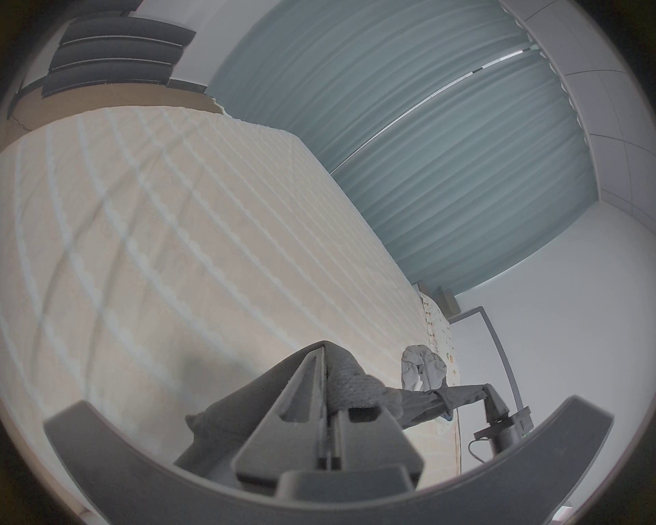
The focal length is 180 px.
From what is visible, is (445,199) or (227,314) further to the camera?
(445,199)

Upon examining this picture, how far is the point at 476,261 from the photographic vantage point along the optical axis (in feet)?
4.484

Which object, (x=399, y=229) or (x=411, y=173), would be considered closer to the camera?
(x=411, y=173)

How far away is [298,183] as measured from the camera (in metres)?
0.631

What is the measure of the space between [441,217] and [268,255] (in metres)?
1.457

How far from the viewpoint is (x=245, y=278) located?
0.922 feet

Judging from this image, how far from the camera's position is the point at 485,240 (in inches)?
49.06

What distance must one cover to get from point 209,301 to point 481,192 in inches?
68.89

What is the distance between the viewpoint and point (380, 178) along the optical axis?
1274 millimetres

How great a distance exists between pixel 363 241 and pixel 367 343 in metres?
0.533

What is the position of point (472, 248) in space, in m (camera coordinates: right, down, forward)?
(1.318, -0.120, 1.321)

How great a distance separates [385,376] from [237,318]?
0.442 meters

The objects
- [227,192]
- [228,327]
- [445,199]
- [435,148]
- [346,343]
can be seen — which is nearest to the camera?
[228,327]

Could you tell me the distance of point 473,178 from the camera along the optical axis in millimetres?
1052

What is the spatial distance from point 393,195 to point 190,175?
1355 mm

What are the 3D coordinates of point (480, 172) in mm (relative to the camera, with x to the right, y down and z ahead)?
(1194, -694, 1007)

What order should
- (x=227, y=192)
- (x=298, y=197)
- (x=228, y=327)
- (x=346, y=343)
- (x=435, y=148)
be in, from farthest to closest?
1. (x=435, y=148)
2. (x=298, y=197)
3. (x=346, y=343)
4. (x=227, y=192)
5. (x=228, y=327)

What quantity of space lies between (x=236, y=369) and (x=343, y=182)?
56.28 inches

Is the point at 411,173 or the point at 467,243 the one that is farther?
the point at 467,243

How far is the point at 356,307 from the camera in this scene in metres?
0.509

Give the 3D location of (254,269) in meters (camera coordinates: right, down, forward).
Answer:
(-0.130, 0.014, 0.305)

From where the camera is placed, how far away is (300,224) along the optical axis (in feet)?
1.633

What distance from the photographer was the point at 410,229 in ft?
4.620
